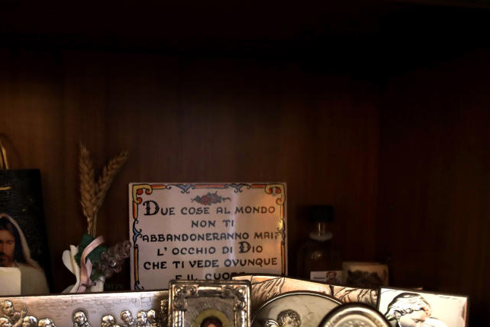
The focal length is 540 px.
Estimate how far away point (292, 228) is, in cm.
61.2
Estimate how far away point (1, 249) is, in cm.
52.2
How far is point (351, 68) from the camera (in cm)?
60.6
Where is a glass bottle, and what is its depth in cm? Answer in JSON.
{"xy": [320, 249], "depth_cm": 59.8}
